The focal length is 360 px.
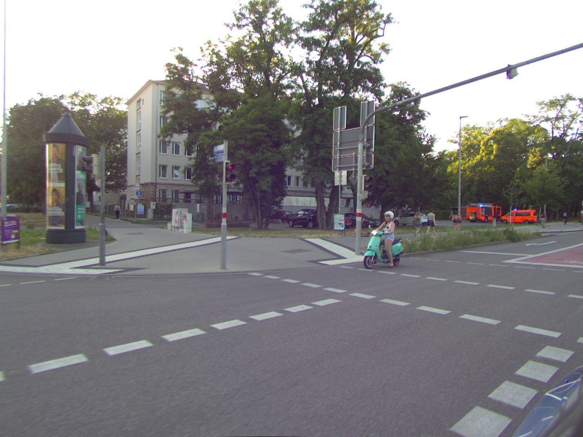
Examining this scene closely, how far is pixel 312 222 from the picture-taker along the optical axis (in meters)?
30.3

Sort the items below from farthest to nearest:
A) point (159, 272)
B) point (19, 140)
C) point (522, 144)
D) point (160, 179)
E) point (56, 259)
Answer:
point (522, 144) → point (160, 179) → point (19, 140) → point (56, 259) → point (159, 272)

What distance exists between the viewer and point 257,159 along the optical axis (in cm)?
2402

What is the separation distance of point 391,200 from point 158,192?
97.8ft

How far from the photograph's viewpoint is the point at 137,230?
71.6ft

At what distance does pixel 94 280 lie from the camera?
8.12 meters

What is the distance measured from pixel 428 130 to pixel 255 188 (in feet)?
51.7

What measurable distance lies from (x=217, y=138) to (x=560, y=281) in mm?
19999

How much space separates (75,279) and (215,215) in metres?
34.5

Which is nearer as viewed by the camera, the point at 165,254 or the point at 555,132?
the point at 165,254

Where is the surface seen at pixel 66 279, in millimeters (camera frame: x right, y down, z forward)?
(-5384, 1412, 8320)

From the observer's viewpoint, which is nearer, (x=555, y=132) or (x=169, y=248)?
(x=169, y=248)

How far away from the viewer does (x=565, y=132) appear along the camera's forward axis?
211ft

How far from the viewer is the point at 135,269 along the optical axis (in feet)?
31.5

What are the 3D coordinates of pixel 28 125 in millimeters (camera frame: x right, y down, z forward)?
(-23203, -7931, 30348)

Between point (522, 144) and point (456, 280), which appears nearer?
point (456, 280)

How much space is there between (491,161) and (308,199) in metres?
44.3

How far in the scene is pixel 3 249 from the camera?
38.5 feet

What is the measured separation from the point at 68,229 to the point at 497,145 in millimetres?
77238

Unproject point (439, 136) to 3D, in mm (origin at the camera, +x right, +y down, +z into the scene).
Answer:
(11942, -6381, 30098)

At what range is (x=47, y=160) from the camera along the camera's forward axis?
14229mm

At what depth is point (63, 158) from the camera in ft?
46.5

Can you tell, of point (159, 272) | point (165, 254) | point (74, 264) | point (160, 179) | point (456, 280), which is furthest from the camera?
point (160, 179)
